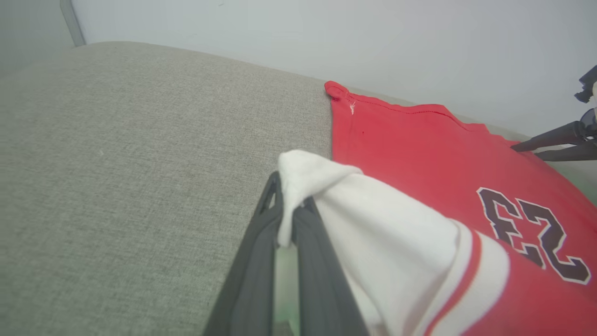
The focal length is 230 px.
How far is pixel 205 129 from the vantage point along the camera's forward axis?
0.209 metres

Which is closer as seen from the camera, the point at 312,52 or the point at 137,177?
the point at 137,177

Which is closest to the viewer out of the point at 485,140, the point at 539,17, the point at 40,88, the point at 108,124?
the point at 108,124

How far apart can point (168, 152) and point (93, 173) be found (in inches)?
1.96

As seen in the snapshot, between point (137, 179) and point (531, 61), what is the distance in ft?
2.402

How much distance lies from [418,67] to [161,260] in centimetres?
57.0

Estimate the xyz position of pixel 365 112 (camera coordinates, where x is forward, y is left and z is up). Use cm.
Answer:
(28.4, -8.6, 6.0)

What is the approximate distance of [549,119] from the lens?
55.3 centimetres

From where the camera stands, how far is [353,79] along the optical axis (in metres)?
0.528

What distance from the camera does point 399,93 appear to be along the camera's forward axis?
0.540m

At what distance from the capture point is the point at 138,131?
19.3 centimetres

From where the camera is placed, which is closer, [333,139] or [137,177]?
[137,177]

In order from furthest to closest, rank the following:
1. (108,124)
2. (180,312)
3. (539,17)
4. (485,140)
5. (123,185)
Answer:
(539,17) → (485,140) → (108,124) → (123,185) → (180,312)

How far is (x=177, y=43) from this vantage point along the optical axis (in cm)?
51.0

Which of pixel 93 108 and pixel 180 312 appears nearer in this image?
pixel 180 312

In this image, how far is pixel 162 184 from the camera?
0.161 meters

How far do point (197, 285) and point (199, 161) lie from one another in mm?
91

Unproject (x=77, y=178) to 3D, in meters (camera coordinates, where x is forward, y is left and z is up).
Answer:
(0.152, 0.151, -0.013)

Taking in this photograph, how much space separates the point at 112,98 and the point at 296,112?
0.608 ft

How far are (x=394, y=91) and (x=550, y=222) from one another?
0.395 meters

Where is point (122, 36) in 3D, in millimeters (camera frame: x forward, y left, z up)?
(508, 397, 285)

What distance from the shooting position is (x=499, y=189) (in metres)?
0.233

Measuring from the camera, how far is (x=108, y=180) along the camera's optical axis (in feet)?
0.510
